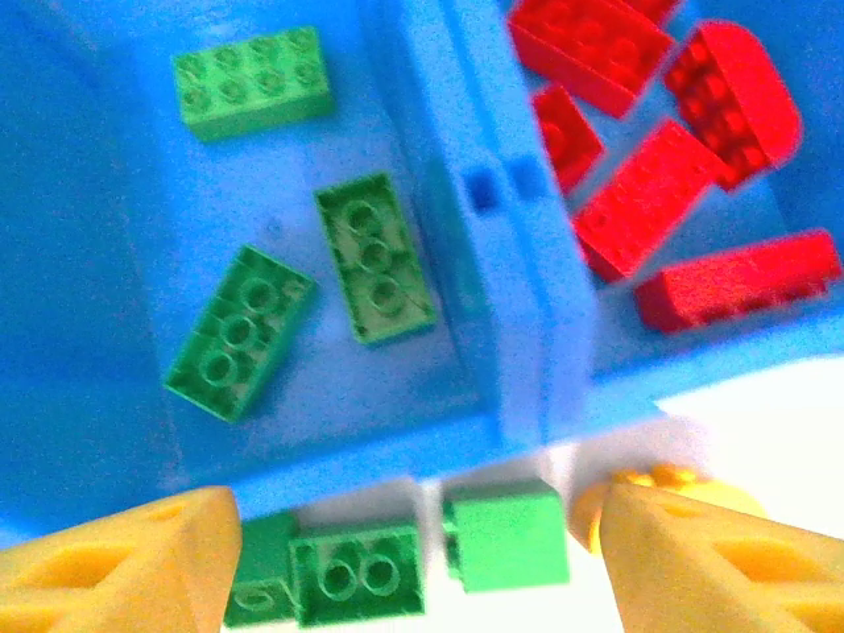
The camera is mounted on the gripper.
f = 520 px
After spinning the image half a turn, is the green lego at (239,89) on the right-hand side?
yes

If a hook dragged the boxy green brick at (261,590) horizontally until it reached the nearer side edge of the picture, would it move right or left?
left

